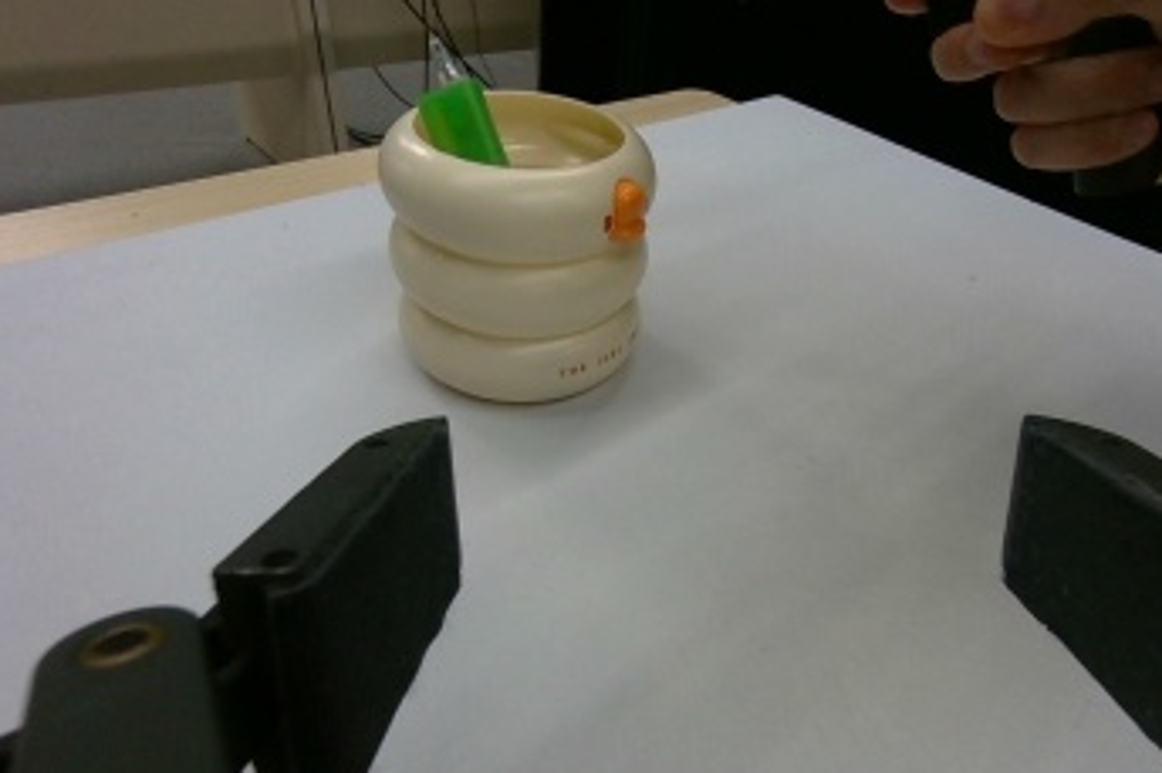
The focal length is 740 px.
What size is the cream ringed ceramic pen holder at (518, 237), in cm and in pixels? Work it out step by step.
True size ≈ 12.8 cm
Edges: (516, 92), (516, 400)
Size in pixels = 400 - 92 = 308 px
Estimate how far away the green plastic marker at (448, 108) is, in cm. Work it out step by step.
True size ≈ 2.4 cm
Edges: (424, 118), (485, 96)
Size in pixels = √((485 - 424)² + (118 - 96)²) = 65 px
Depth = focal length · true size / size in pixels = 740 · 2.4 / 65 = 27.3 cm
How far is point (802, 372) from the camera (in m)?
0.345
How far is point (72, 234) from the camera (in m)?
0.394
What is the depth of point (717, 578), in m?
0.249
